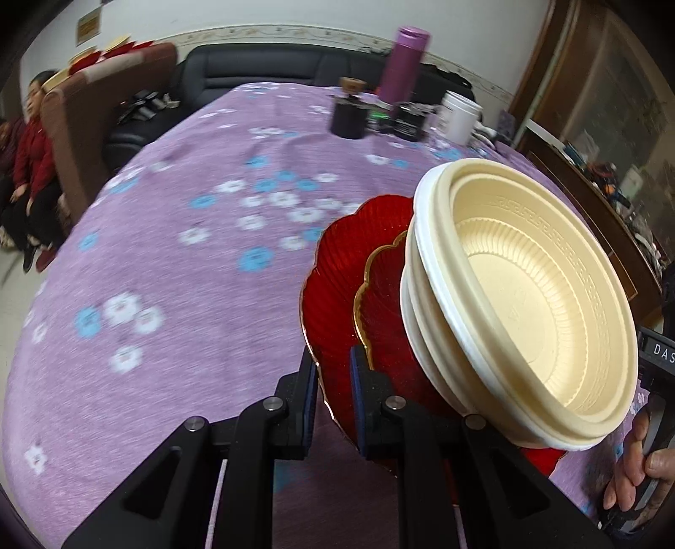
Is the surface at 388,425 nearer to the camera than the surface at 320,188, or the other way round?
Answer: surface at 388,425
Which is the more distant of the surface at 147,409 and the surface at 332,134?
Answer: surface at 332,134
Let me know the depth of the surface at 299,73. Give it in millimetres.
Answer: 1036
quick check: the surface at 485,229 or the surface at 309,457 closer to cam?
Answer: surface at 309,457
